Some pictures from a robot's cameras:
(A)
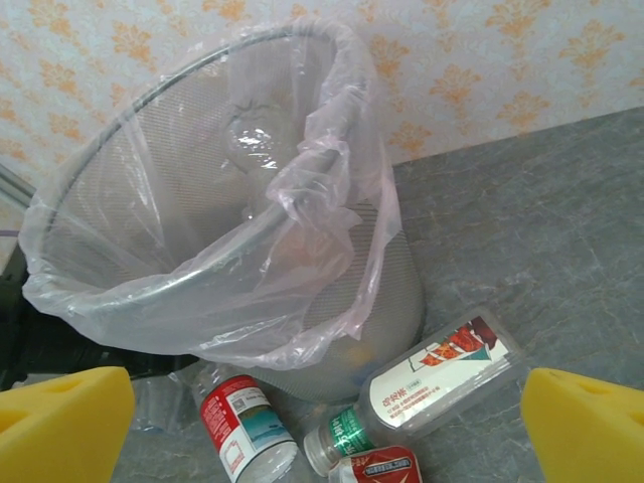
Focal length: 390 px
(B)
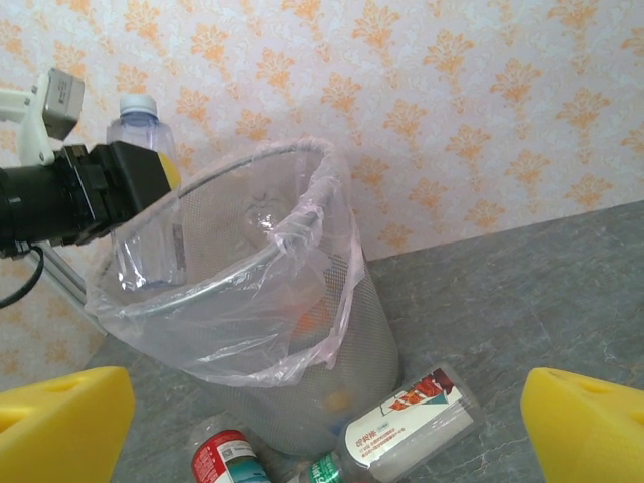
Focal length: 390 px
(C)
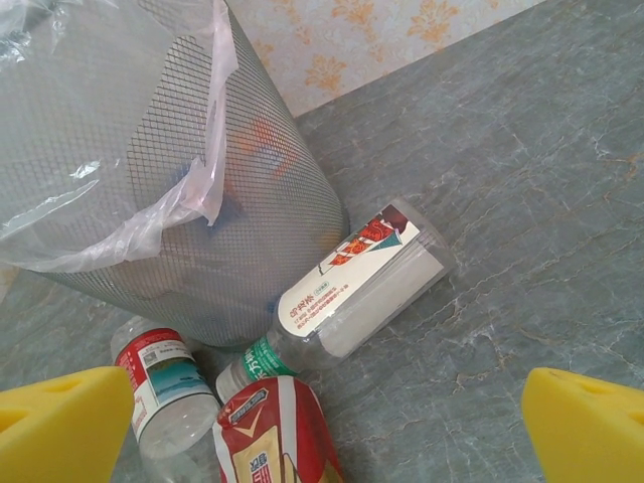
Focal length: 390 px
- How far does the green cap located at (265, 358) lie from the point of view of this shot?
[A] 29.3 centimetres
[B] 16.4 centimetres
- A
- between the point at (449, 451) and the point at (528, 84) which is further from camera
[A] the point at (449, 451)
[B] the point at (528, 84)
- B
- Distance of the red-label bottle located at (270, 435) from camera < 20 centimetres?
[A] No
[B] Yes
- A
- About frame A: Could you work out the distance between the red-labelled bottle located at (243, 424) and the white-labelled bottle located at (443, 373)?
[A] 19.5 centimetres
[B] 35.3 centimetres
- A
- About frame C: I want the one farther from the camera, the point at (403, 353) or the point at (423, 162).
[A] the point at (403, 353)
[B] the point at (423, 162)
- B
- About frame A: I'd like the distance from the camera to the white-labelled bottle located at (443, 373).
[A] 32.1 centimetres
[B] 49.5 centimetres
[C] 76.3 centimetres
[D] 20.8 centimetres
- A
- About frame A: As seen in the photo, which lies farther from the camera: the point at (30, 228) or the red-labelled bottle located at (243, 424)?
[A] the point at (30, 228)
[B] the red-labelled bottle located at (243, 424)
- B
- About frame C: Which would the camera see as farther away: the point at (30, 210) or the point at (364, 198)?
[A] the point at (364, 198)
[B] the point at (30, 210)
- A
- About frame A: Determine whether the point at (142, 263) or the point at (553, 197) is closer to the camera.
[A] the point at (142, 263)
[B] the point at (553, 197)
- A
